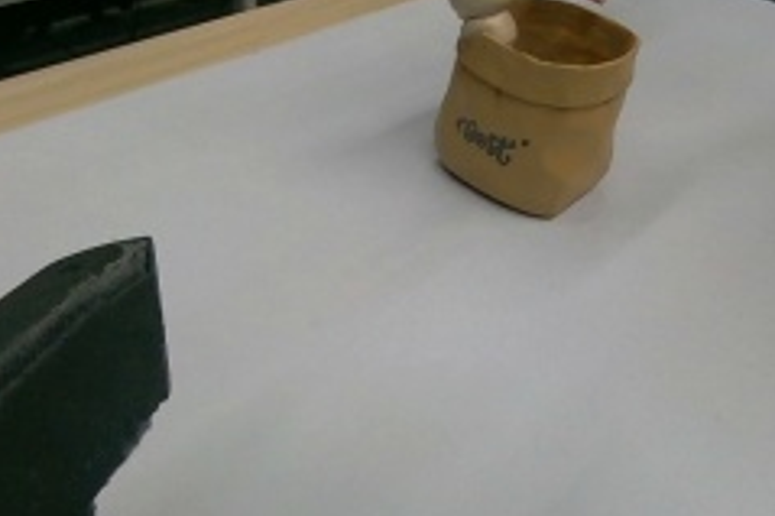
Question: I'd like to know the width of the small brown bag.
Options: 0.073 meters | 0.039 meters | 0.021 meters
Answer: 0.073 meters

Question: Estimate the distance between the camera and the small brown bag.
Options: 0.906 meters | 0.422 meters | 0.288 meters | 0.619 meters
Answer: 0.288 meters

